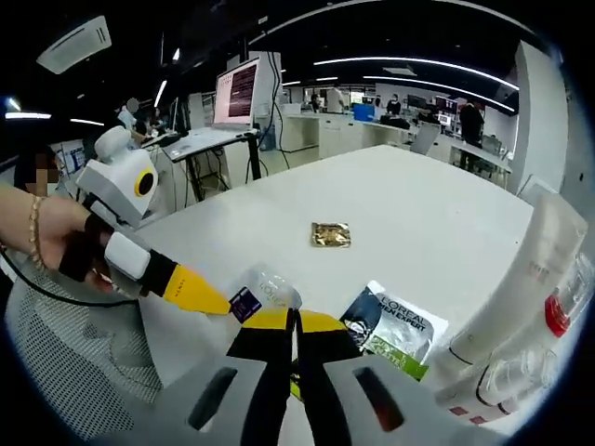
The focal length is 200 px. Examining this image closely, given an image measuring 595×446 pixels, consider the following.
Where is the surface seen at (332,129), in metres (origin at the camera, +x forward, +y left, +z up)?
(2.585, -0.538, 1.362)

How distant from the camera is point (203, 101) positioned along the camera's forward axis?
381.9cm

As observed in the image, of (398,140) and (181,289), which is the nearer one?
(181,289)

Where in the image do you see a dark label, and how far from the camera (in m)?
(245, 305), 0.135 m

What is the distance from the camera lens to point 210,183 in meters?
2.435

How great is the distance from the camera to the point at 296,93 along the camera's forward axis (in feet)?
15.723

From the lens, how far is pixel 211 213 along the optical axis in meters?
0.405

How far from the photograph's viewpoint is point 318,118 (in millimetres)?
2696

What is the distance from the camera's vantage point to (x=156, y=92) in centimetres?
318.4

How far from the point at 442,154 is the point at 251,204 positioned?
7.119 ft

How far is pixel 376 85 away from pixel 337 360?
6.468 metres

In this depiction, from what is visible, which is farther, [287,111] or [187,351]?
[287,111]

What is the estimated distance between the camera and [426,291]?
0.672 feet

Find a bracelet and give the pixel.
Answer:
(35, 226)

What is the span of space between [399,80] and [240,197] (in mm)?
6109

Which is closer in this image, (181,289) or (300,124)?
(181,289)

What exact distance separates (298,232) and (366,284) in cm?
14.6

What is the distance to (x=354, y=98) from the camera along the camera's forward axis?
471.5cm

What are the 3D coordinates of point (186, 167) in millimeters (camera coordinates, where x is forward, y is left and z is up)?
(1485, 951, 489)

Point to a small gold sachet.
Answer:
(330, 234)

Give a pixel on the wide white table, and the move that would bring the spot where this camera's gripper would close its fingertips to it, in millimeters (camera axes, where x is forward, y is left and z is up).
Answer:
(418, 204), offset (266, -278, 99)
